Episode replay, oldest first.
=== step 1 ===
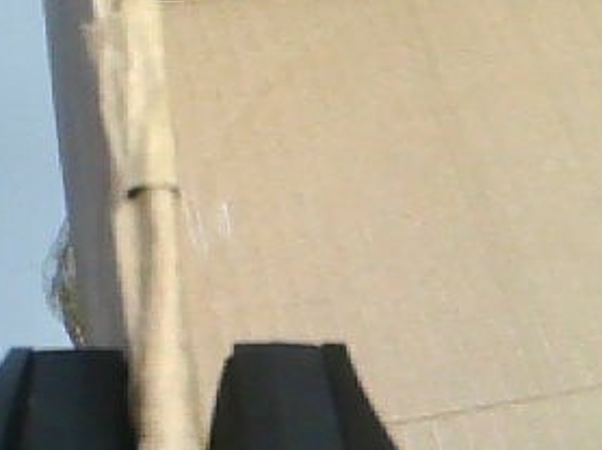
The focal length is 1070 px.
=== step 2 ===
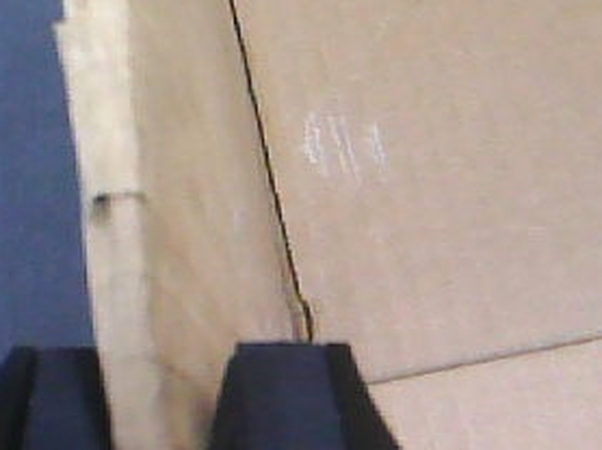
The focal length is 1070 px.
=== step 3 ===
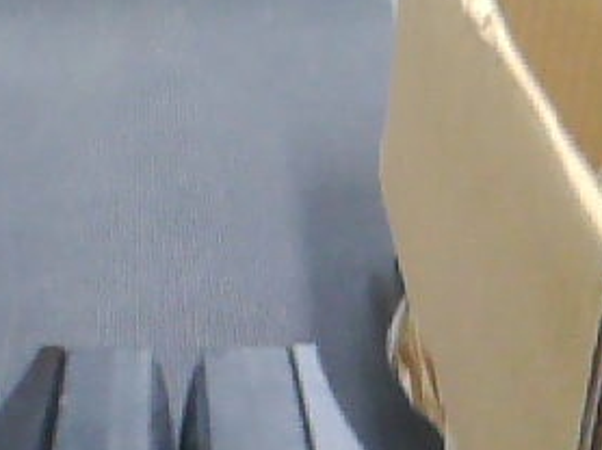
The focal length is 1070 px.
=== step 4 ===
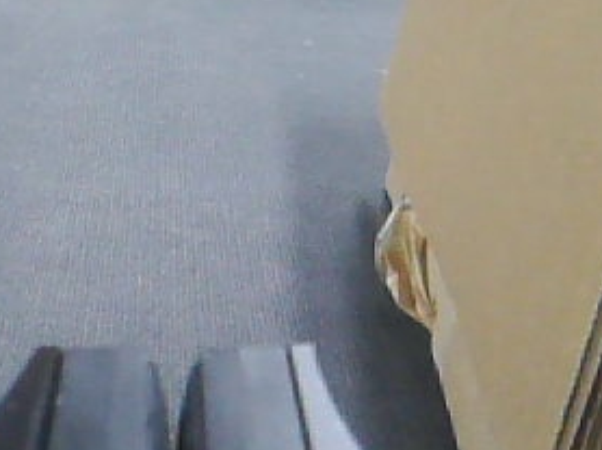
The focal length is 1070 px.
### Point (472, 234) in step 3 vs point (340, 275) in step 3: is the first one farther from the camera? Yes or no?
No.

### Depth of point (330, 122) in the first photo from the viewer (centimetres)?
About 33.2 centimeters.

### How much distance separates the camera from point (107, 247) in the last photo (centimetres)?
Roughly 46.0 centimeters from the viewpoint.

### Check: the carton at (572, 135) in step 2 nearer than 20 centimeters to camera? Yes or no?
No.

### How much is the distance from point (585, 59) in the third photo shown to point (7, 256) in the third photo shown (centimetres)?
About 30.9 centimeters, straight-line.

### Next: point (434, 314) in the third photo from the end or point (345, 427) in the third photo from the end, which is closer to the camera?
I'd say point (345, 427) in the third photo from the end.

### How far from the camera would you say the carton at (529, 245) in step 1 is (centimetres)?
Roughly 32.6 centimeters.

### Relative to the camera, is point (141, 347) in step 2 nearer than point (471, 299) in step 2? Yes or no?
Yes.

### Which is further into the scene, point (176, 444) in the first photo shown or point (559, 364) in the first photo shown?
That would be point (559, 364) in the first photo shown.

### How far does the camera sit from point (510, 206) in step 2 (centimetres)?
Depth: 30.2 centimeters.

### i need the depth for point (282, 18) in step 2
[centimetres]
The camera is 32.7 centimeters from point (282, 18) in step 2.

